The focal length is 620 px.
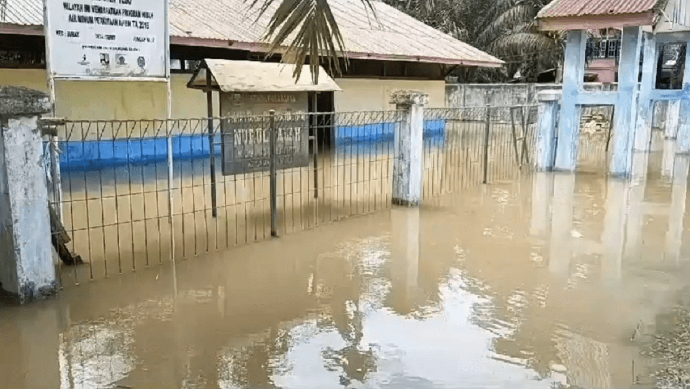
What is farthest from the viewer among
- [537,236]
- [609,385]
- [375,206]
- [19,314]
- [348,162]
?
[348,162]

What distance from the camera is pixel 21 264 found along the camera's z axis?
4.64 metres

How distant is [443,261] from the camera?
6145 mm

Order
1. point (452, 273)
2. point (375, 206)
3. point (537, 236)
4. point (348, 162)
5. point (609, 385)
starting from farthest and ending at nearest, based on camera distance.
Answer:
point (348, 162) → point (375, 206) → point (537, 236) → point (452, 273) → point (609, 385)

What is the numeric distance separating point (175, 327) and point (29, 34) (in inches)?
316

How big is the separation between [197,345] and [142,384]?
59cm

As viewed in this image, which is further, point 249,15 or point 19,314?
point 249,15

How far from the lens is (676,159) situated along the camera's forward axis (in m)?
14.5

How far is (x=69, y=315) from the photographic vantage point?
4617mm

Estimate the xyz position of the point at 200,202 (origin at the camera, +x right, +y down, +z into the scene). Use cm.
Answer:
(-216, 12, 930)

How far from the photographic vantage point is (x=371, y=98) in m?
18.8

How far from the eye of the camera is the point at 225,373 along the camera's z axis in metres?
3.71

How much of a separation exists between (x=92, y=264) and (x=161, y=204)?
3.34 metres

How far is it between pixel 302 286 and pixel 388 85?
48.6ft

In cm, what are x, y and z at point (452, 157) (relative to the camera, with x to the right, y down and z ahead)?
(259, -88, 1488)

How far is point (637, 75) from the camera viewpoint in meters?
10.7

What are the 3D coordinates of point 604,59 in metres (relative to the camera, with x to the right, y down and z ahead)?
(12.60, -6.56, 30.09)

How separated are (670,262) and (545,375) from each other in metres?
3.20

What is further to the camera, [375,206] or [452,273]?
[375,206]

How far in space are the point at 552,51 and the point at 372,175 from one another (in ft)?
54.2

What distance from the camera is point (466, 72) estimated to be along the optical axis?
3002cm

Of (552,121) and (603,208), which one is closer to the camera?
(603,208)

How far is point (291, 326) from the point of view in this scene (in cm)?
445
